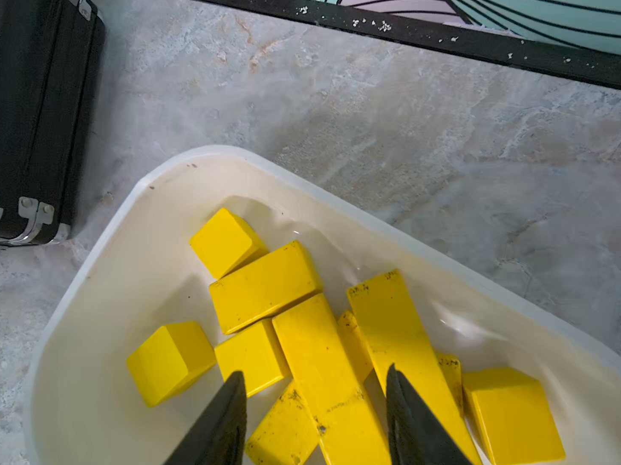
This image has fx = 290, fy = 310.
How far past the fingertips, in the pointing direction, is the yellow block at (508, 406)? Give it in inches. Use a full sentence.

For the fingertips to be even with the yellow block at (508, 406), the arm must advance 0.7 inches.

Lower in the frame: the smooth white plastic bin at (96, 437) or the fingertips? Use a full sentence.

The smooth white plastic bin at (96, 437) is lower in the frame.

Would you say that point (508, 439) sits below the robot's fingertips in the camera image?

Yes.

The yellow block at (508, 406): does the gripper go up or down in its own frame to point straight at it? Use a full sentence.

In the gripper frame, the vertical direction toward the yellow block at (508, 406) is down.

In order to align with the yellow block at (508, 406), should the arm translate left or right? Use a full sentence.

Measured against the claw, the yellow block at (508, 406) lies right.

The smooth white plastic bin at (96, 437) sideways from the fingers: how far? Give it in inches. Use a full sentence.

I need to move sideways to line up with the smooth white plastic bin at (96, 437), and the move is 4.3 inches left.

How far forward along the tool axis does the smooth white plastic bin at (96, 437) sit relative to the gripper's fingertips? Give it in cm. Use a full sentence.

The gripper's remaining advance to be level with the smooth white plastic bin at (96, 437) is 2.1 centimeters.

